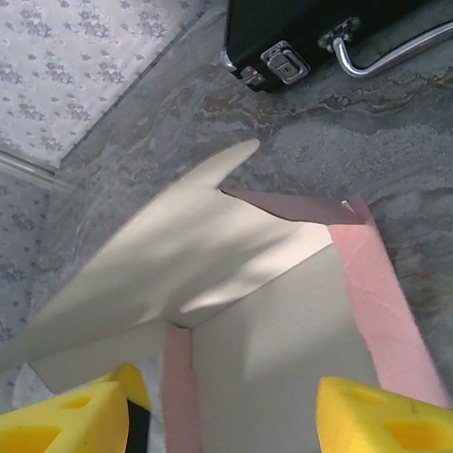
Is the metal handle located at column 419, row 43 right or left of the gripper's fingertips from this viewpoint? right
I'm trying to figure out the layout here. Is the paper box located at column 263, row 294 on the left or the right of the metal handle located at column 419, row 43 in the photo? left
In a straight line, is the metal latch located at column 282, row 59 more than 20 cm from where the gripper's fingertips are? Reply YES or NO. YES
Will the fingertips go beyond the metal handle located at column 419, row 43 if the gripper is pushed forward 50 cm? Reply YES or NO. YES
